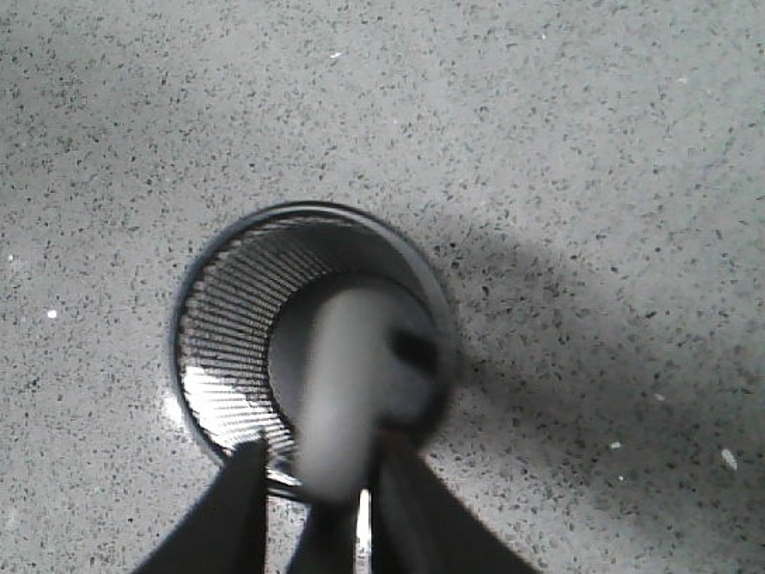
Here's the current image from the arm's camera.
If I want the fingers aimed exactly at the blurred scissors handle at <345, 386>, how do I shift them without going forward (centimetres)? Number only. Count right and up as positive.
0.4, 1.6

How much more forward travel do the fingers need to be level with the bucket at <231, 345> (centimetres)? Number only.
14.1

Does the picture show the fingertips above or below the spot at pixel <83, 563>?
above

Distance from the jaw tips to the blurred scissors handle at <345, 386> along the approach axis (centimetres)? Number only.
0.7

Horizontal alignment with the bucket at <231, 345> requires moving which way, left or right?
left

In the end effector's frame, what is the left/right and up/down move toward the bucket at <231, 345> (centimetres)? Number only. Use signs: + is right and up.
-3.2, -3.6

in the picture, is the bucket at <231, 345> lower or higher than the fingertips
higher

